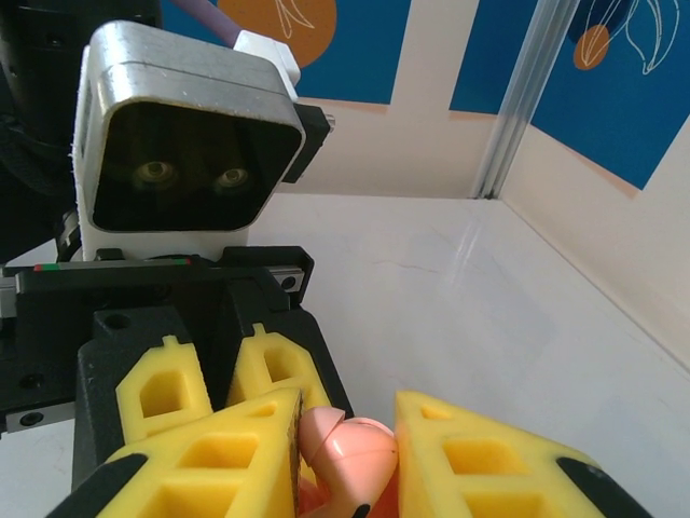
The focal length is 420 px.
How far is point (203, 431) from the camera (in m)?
0.071
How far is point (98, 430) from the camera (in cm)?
8.6
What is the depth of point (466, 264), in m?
0.566
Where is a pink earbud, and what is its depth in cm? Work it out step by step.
Pixel: (350, 453)
Edge pixels: (306, 462), (397, 462)
Size in pixels = 397 - 306 = 91 px
Real size ≈ 1.8 cm
Depth = focal length · real size / size in pixels = 420 · 1.8 / 91 = 8.3 cm
